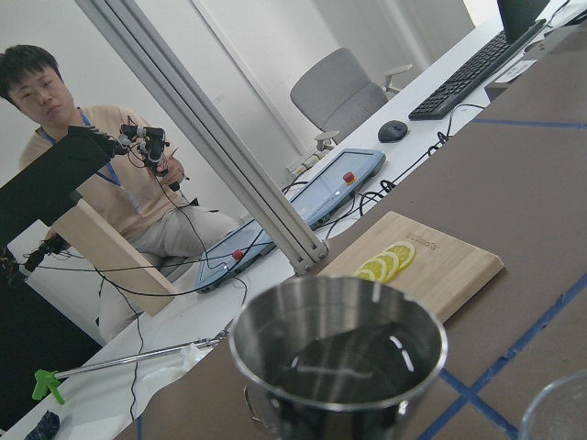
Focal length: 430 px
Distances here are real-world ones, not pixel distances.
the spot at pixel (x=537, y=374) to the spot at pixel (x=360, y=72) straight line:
214.4 cm
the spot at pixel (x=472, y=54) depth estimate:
134.8 cm
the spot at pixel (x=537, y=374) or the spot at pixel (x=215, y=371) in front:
The spot at pixel (x=537, y=374)
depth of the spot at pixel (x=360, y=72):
229.6 cm
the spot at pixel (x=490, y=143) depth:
70.1 cm
